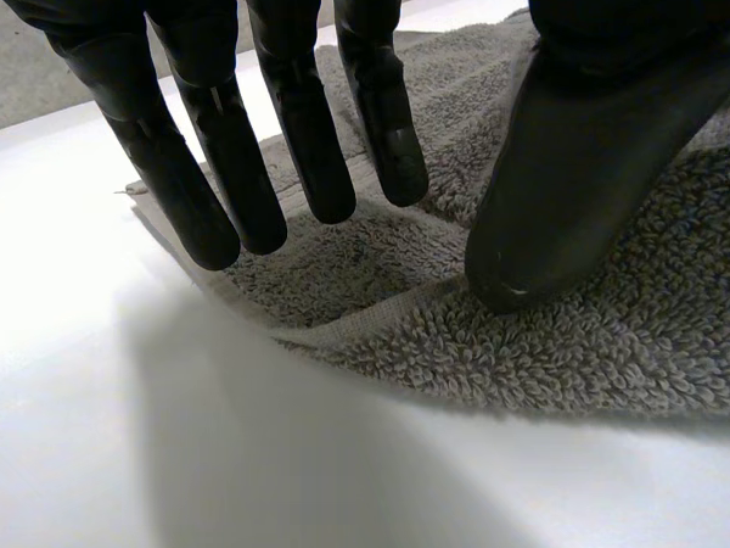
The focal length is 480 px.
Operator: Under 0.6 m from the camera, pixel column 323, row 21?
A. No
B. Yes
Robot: A
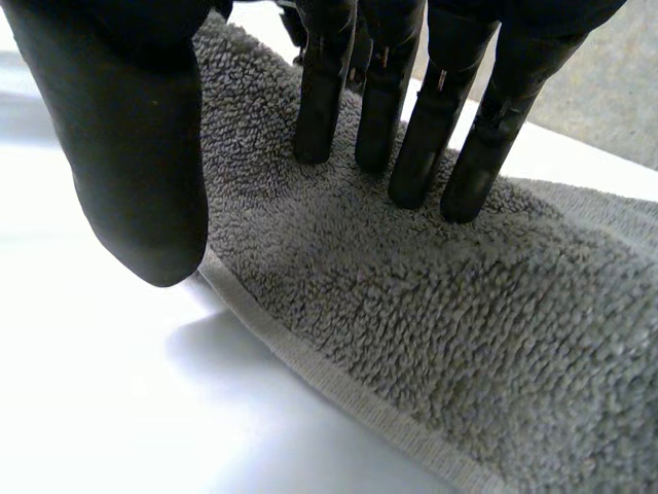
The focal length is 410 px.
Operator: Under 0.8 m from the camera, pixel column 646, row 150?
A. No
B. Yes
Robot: B
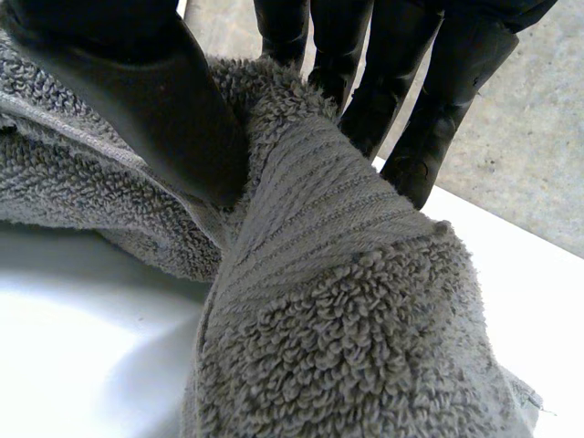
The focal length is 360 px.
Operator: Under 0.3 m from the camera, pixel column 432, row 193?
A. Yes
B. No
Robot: B
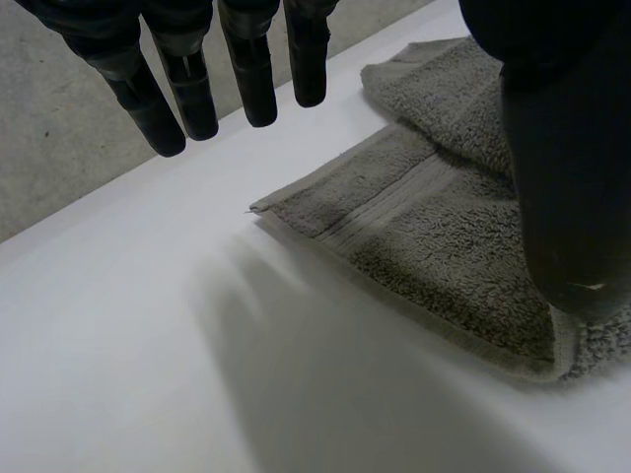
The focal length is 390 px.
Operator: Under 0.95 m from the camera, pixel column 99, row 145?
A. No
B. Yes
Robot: B
